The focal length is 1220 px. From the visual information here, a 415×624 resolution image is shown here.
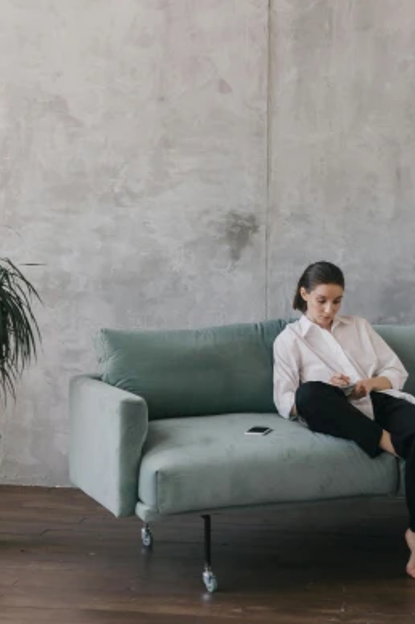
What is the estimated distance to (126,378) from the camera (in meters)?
5.18

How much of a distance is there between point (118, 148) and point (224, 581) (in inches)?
91.2

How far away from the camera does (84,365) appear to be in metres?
6.14

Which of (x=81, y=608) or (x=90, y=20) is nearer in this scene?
(x=81, y=608)

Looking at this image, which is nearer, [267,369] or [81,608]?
[81,608]

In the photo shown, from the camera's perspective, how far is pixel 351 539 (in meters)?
5.16

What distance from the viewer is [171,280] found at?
6021mm

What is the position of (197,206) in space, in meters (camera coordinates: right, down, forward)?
(-0.05, -0.51, 5.96)

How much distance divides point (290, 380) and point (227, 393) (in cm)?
39

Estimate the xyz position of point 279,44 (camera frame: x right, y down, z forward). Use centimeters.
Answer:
(34, -129, 581)

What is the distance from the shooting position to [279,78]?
5.83 meters

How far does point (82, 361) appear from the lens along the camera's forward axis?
20.2 ft

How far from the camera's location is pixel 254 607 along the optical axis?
14.3 ft

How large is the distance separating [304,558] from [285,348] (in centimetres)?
84

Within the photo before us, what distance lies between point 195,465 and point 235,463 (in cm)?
15

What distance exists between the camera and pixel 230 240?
5951 millimetres

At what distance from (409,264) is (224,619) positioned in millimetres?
2225

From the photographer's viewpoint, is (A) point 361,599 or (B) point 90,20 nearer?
(A) point 361,599

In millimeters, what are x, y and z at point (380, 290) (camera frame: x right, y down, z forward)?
(833, -104, 5860)

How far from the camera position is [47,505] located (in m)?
5.82

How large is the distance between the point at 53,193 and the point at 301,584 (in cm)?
245
